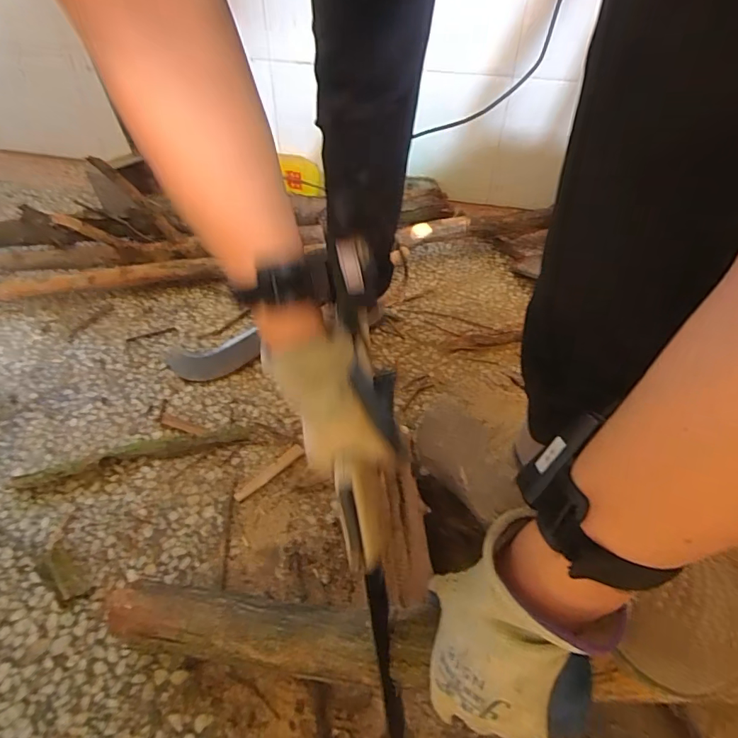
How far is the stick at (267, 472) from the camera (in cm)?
58.5
